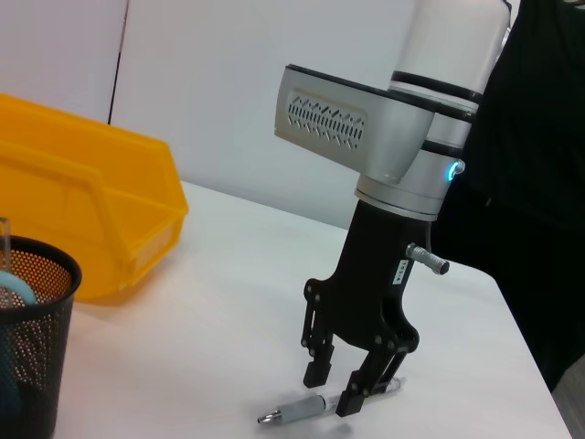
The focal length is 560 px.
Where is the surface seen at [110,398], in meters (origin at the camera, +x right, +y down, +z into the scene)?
(-0.113, 0.114, 0.362)

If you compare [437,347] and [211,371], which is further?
[437,347]

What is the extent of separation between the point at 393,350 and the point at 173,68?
592 mm

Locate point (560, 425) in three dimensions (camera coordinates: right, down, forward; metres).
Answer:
(0.228, 0.170, 0.466)

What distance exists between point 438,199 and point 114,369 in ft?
0.806

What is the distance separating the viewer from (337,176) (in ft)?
2.717

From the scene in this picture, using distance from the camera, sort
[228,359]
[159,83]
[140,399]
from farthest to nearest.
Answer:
[159,83] > [228,359] > [140,399]

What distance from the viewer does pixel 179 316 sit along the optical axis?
47.2cm

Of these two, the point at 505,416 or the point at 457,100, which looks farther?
the point at 505,416

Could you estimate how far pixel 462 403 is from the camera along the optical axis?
1.504ft

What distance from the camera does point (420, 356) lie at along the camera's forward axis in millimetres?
513

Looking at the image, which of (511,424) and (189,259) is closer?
(511,424)

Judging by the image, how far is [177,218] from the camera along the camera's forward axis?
0.523 meters

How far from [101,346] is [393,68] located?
1.825 ft

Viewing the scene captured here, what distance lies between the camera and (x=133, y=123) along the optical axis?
81.9 centimetres

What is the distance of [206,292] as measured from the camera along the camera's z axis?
52.3cm

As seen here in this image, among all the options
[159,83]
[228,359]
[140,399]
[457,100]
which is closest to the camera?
[457,100]

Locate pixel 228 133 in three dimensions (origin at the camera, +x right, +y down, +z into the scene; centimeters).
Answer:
(-8.4, -13.0, 81.6)

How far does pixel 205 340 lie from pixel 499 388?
26.4 centimetres

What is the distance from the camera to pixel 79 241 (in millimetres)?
430

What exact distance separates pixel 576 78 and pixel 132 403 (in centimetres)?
80.1

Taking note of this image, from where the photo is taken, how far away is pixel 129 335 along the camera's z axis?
43.0 centimetres

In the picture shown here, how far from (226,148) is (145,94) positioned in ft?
0.449
